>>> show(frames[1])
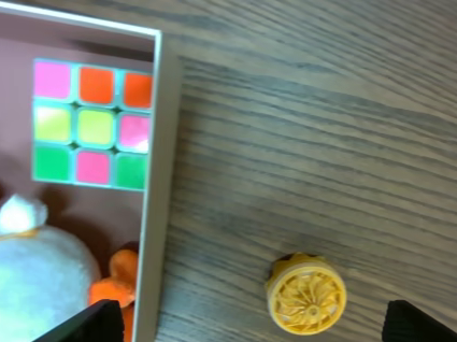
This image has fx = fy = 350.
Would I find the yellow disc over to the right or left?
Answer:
right
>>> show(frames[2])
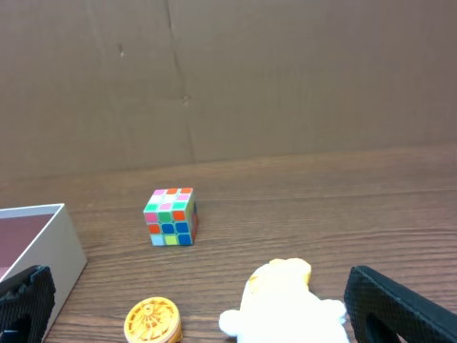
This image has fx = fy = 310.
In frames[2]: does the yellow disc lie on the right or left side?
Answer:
left
